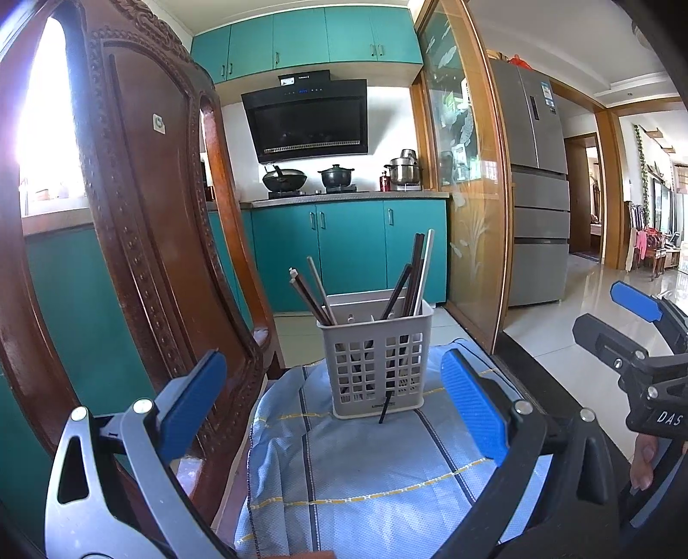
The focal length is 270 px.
Which one's further back, the blue cloth at [366, 464] or pixel [261, 237]? pixel [261, 237]
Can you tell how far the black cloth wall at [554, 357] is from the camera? black cloth wall not visible
